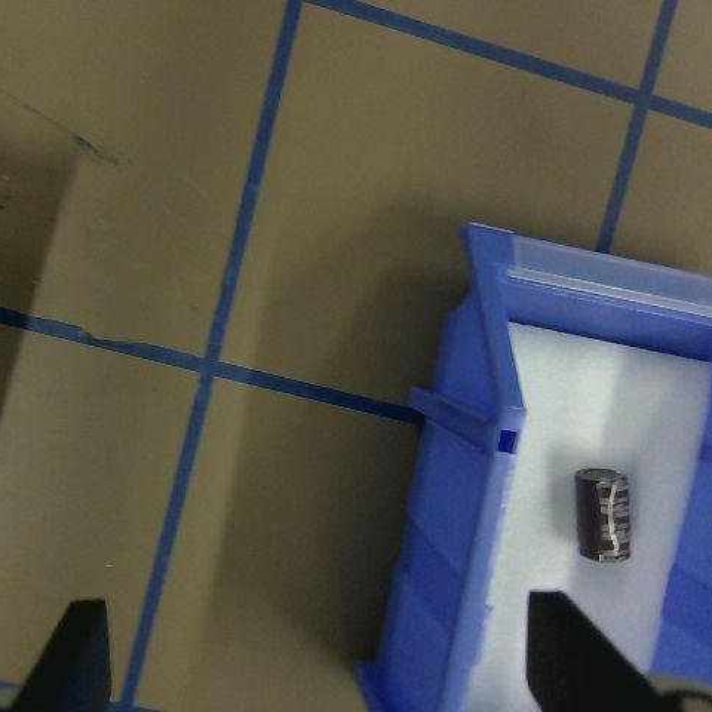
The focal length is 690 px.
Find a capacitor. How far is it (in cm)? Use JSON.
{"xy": [602, 490], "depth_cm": 43.2}
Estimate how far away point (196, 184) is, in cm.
42.8
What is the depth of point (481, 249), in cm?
37.6
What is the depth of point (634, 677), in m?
0.111
